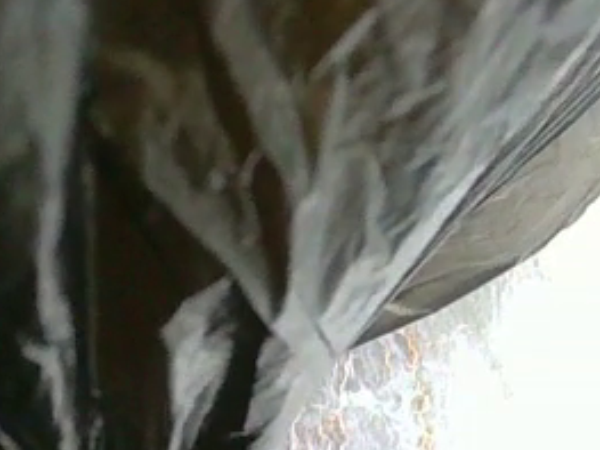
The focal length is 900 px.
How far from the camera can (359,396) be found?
186 mm

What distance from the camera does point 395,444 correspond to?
7.20 inches

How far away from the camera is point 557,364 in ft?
0.598

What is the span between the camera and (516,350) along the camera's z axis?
7.24 inches
